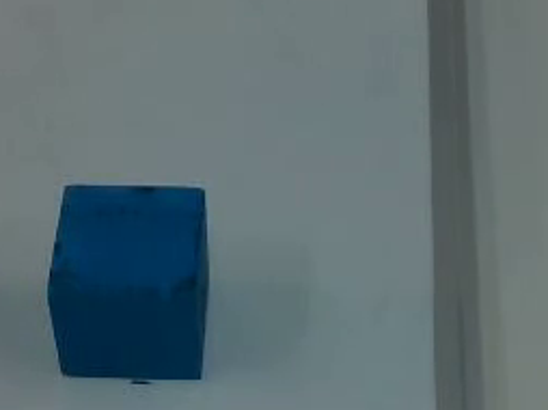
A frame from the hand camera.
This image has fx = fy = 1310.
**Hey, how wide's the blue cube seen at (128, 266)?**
5cm.

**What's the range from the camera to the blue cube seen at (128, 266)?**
43cm.

